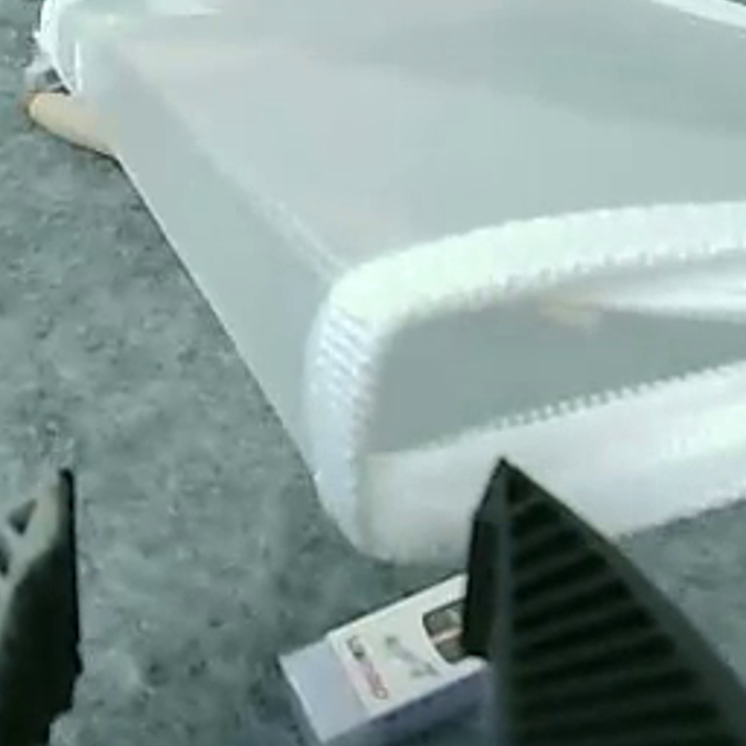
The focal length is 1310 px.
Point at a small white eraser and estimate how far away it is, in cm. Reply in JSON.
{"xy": [383, 677], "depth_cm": 20.5}
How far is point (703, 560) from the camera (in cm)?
21.4
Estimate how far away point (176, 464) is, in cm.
24.6
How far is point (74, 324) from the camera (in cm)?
26.8
